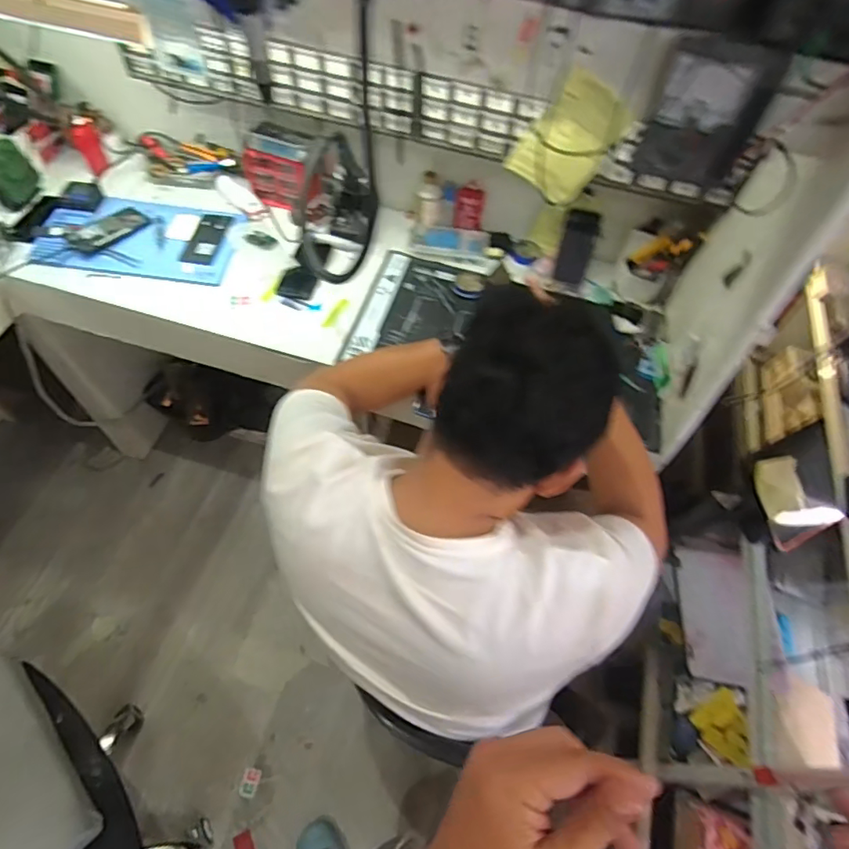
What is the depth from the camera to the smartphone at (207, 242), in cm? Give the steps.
Edge pixels: (220, 214), (193, 264)
Actual size across the view ≈ 12.2 cm
Size in the image = √((220 − 193)² + (264 − 214)²) = 57 px
Focal length ≈ 530 px
Depth = focal length × actual size ÷ size in the image = 530 × 12.2 ÷ 57 = 113.4 cm
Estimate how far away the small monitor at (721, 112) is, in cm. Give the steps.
Edge pixels: (737, 40), (680, 183)
Actual size across the view ≈ 19.4 cm
Size in the image = √((737 − 680)² + (183 − 40)²) = 154 px
Depth = focal length × actual size ÷ size in the image = 530 × 19.4 ÷ 154 = 66.8 cm
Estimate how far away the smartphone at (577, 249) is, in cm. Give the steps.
Edge pixels: (587, 209), (566, 288)
Actual size across the view ≈ 18.4 cm
Size in the image = √((587 − 566)² + (288 − 209)²) = 82 px
Depth = focal length × actual size ÷ size in the image = 530 × 18.4 ÷ 82 = 118.9 cm
